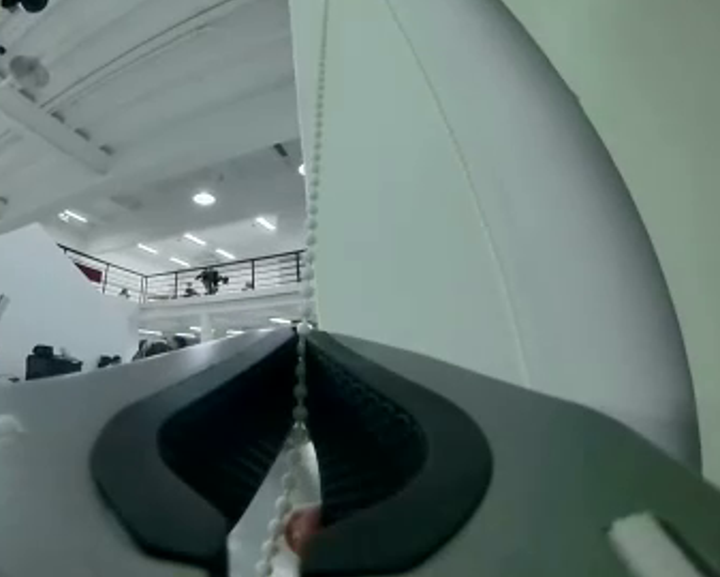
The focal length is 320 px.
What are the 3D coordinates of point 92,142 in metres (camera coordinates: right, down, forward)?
(-1.892, -0.915, 1.645)

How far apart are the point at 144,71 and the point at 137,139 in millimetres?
671

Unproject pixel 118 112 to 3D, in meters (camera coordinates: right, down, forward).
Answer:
(-1.517, -1.016, 1.459)

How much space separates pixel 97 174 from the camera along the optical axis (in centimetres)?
181.6

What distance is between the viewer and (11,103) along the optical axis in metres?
1.009

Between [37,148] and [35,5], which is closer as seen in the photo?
[35,5]

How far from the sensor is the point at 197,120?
1694mm

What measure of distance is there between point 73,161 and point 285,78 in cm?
170.6

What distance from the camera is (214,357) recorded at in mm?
89

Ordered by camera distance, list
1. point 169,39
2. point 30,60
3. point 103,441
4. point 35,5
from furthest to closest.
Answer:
point 169,39 → point 30,60 → point 35,5 → point 103,441

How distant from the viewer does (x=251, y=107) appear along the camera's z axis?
1.638 m

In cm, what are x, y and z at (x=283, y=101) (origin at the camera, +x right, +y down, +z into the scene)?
(-43.4, -106.8, 161.1)

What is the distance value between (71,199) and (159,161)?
1038mm

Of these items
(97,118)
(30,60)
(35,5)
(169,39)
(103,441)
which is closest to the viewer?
(103,441)

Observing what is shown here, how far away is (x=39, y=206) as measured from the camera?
1.920 m

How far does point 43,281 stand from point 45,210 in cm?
230.0

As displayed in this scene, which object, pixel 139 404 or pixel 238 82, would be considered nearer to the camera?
pixel 139 404

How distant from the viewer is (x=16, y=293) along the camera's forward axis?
118.22 inches

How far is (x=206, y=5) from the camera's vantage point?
0.960 metres

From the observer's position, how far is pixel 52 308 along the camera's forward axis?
357.9 cm

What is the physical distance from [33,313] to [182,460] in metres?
5.437

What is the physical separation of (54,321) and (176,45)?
15.208 feet

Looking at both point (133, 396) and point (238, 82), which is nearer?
point (133, 396)
